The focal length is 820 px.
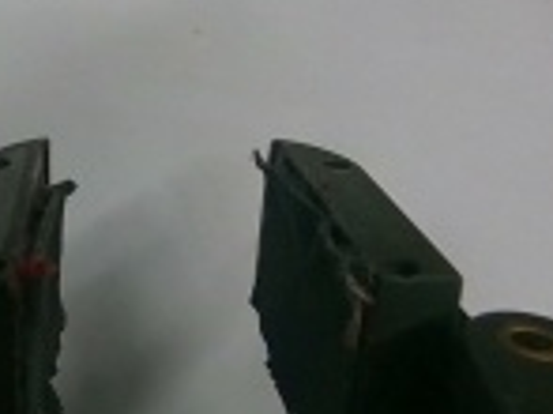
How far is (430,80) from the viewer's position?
0.16m

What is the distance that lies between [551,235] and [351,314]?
8.2cm

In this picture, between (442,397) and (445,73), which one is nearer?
(442,397)

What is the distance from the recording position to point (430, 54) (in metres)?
0.16

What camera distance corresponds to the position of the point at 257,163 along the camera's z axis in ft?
0.44

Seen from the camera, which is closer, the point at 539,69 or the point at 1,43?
the point at 1,43

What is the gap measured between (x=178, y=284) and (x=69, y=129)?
1.22 inches

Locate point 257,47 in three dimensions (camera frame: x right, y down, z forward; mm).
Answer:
(-4, -29, 149)

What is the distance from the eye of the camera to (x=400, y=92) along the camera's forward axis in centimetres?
15.5

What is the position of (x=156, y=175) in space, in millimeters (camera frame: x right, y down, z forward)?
(-20, -5, 131)

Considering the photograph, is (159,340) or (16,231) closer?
(16,231)

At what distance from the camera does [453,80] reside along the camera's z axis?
16.0 centimetres

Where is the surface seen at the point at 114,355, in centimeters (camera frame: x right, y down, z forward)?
(-2.3, 2.2, 11.7)

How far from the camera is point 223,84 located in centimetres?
14.3

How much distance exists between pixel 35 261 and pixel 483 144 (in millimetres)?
99

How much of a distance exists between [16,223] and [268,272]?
3.4 cm

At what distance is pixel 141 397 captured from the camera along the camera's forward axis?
0.12 metres

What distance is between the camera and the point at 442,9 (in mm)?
167

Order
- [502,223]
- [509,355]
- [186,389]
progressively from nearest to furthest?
1. [509,355]
2. [186,389]
3. [502,223]

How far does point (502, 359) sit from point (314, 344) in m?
0.02

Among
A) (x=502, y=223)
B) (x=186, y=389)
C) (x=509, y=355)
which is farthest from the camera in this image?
(x=502, y=223)

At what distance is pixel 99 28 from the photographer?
140 mm

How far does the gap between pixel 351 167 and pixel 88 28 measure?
64 millimetres
